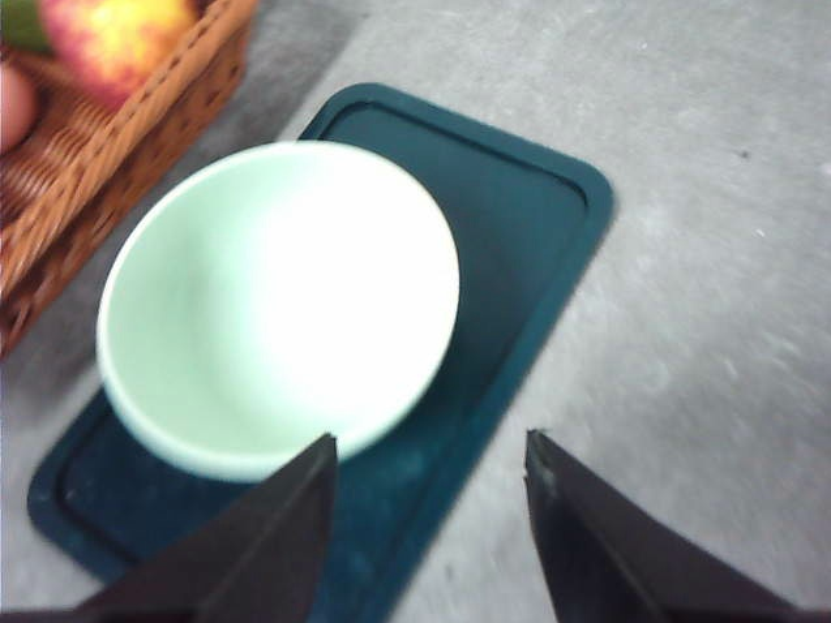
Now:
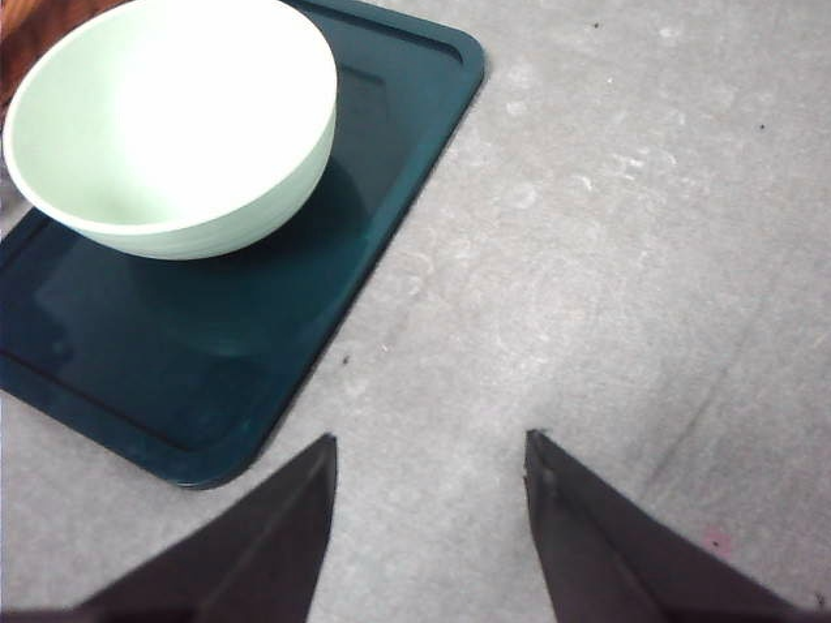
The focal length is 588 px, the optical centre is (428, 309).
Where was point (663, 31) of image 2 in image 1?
[826, 167]
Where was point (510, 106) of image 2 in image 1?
[641, 259]
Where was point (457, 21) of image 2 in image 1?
[580, 143]
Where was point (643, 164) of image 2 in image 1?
[799, 348]
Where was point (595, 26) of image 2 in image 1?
[744, 156]
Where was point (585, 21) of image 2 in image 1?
[731, 149]
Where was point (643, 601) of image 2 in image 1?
on the gripper
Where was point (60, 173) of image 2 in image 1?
[163, 360]
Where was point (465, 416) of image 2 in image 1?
out of view
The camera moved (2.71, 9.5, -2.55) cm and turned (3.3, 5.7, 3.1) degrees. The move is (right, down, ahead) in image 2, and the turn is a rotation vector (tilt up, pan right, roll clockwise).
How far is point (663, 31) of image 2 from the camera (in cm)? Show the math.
Match in image 1: (826, 167)
Lens distortion: small
Corrected for the turn = (826, 167) rotated by (-3.3, -5.7, -3.1) degrees = (735, 191)
Parallax in y = 191 - 31 = 160 px
Pixels from centre = 191 - 309 = -118 px
Depth = (focal length · move down - pixels from centre · move ahead) / parallax = (588 · 9.5 - (-118) · (-2.55)) / 160 = (5586 - 300.9) / 160 = 5285.1 / 160 = 33.0 cm
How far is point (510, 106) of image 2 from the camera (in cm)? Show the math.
Match in image 1: (641, 259)
Lens distortion: small
Corrected for the turn = (641, 259) rotated by (-3.3, -5.7, -3.1) degrees = (574, 284)
Parallax in y = 284 - 106 = 178 px
Pixels from centre = 284 - 309 = -25 px
Depth = (focal length · move down - pixels from centre · move ahead) / parallax = (588 · 9.5 - (-25) · (-2.55)) / 178 = (5586 - 63.75) / 178 = 5522.25 / 178 = 31.0 cm
